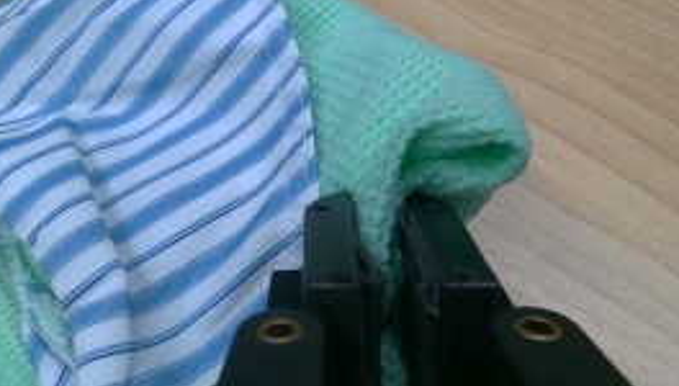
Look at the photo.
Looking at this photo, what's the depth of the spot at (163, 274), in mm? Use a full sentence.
Along the camera's viewing axis, the spot at (163, 274) is 107 millimetres out.
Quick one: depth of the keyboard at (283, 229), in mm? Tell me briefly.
I can't tell, because I don't see any keyboard.
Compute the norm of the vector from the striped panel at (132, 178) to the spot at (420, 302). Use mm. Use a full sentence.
Measured point to point, the striped panel at (132, 178) and the spot at (420, 302) are 73 millimetres apart.
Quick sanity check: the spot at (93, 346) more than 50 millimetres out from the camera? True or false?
true
